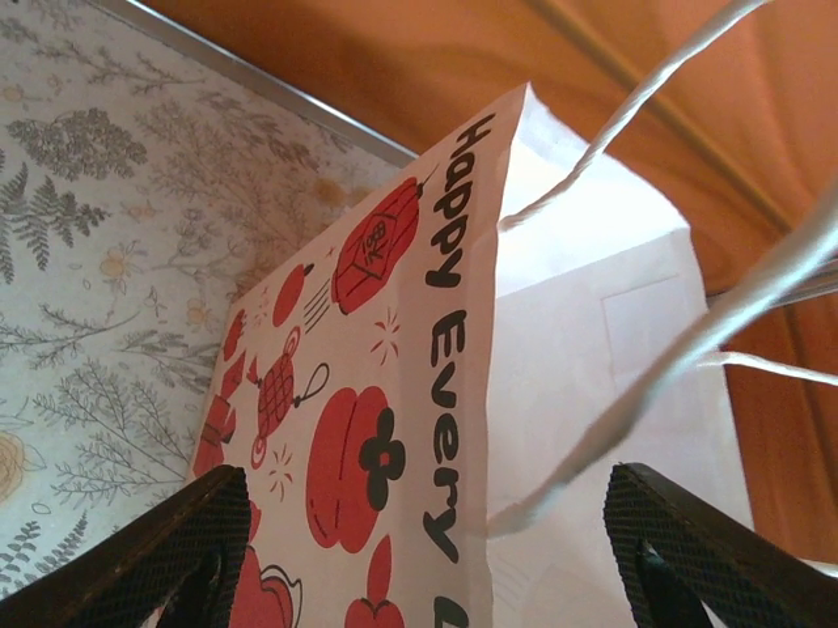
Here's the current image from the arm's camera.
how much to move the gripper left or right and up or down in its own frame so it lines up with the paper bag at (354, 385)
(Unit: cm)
left 2.6cm, then down 3.2cm
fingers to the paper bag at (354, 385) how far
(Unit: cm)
roughly 8.9cm
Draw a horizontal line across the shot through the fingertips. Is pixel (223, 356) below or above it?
above
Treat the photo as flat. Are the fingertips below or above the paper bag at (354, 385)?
below
